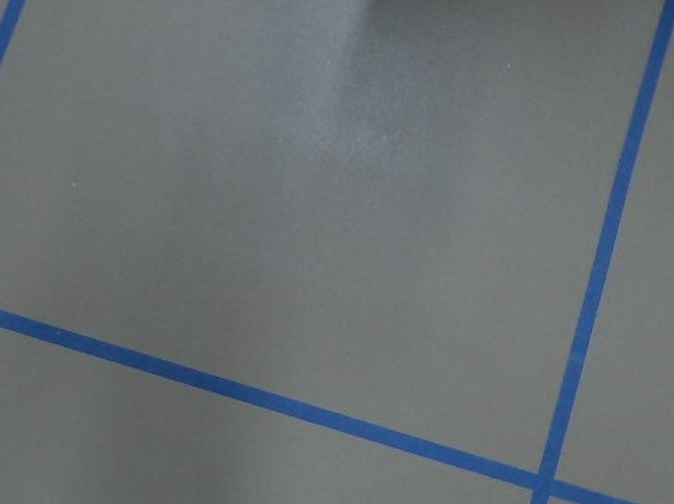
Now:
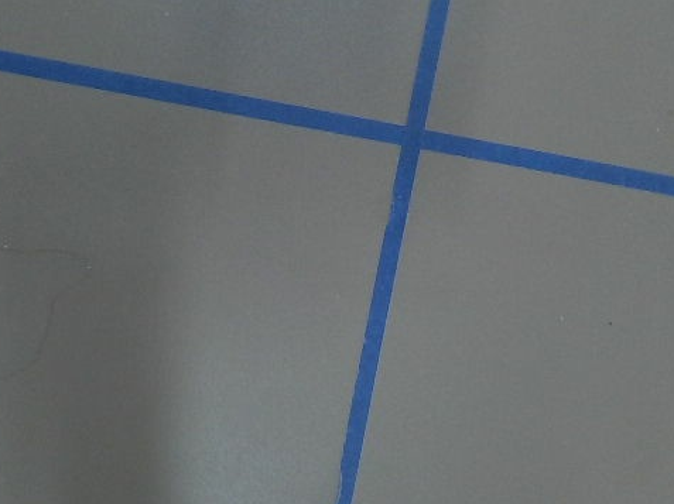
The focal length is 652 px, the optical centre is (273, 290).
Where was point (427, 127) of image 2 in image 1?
[557, 477]
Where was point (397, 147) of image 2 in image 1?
[529, 492]
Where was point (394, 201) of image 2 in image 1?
out of view
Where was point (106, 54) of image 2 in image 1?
[293, 387]
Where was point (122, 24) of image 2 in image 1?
[309, 365]
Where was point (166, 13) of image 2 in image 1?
[346, 359]
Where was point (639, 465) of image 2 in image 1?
out of view
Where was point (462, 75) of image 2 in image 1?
[589, 437]
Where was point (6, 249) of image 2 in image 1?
out of view
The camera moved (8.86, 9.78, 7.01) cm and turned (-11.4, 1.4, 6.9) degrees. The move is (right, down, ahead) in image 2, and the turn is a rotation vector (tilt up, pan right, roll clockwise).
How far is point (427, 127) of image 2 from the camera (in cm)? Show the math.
Same point in image 1: (557, 477)
Lens distortion: small
Without the rotation = (557, 477) rotated by (11.4, -1.4, -6.9) degrees = (542, 309)
Shift in y = 309 - 127 = 182 px
Pixels from centre = 309 - 290 = 19 px
Depth = (focal length * move down - pixels from centre * move ahead) / shift = (652 * 9.78 - 19 * 7.01) / 182 = (6376.56 - 133.19) / 182 = 6243.37 / 182 = 34.3 cm
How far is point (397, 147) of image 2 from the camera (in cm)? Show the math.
Same point in image 1: (529, 492)
Lens distortion: small
Without the rotation = (529, 492) rotated by (11.4, -1.4, -6.9) degrees = (516, 326)
Shift in y = 326 - 147 = 179 px
Pixels from centre = 326 - 290 = 36 px
Depth = (focal length * move down - pixels from centre * move ahead) / shift = (652 * 9.78 - 36 * 7.01) / 179 = (6376.56 - 252.36) / 179 = 6124.2 / 179 = 34.2 cm
